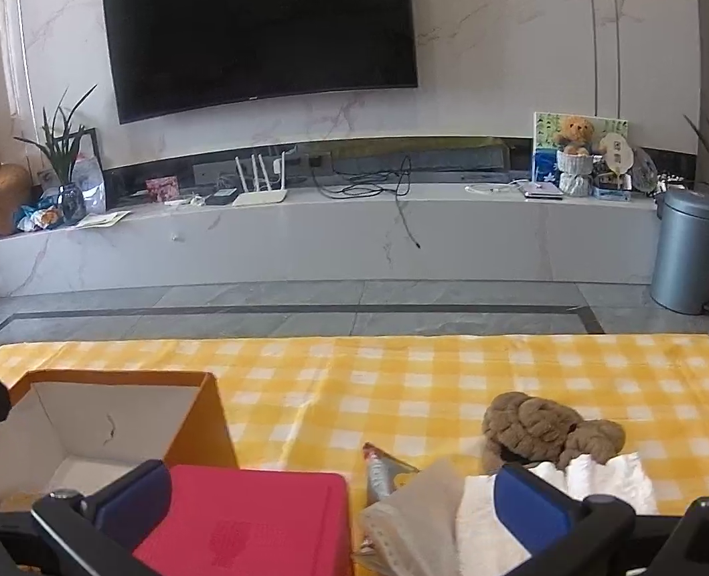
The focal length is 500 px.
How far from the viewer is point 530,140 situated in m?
1.753

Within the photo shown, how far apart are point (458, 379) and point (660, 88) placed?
1.728 metres

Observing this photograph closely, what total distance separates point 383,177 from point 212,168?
685 millimetres

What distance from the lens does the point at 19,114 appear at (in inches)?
73.63

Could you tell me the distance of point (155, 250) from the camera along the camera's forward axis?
72.63 inches

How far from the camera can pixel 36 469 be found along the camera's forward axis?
1.296ft

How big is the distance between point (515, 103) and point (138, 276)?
160.9 cm

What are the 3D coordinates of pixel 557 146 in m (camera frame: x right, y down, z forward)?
(0.747, -0.538, 1.695)

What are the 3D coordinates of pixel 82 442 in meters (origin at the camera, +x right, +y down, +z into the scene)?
(-0.270, 0.147, 0.426)

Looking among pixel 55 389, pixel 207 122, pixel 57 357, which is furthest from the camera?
pixel 207 122

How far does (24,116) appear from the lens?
73.65 inches

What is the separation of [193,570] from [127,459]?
25.9 cm

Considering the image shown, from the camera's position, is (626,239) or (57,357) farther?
(626,239)

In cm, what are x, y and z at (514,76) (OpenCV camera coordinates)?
(58.3, -78.7, 165.2)

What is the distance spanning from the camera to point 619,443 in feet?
1.220

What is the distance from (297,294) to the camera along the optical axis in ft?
5.690

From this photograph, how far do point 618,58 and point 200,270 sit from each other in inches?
70.93

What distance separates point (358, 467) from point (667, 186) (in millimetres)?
1709

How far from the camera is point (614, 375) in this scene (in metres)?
0.520

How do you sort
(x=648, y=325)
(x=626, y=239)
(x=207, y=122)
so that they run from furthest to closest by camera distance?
(x=207, y=122)
(x=626, y=239)
(x=648, y=325)

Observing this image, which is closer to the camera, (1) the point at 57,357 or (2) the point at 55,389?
(2) the point at 55,389

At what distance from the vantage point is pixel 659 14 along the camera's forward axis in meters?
1.437

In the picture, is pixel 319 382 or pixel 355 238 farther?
pixel 355 238
